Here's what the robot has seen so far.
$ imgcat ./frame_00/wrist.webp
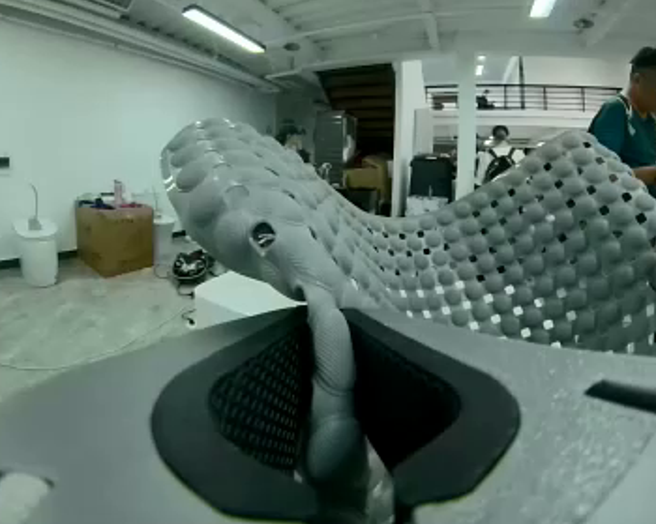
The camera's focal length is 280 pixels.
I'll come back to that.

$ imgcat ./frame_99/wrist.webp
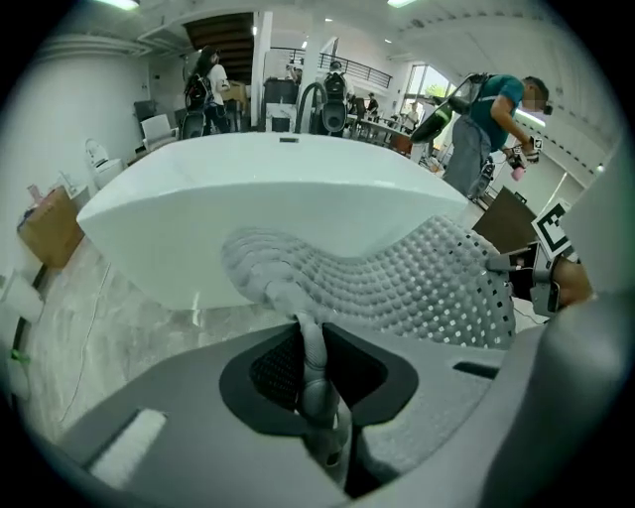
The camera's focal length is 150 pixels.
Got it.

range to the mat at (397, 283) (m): 0.36
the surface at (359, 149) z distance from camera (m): 0.83
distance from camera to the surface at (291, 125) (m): 1.90
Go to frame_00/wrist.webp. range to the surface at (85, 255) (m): 2.61
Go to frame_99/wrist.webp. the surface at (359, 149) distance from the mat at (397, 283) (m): 0.89
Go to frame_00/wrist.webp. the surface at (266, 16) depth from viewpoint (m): 2.21
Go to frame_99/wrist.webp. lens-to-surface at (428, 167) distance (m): 2.87
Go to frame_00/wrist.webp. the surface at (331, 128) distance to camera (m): 3.87
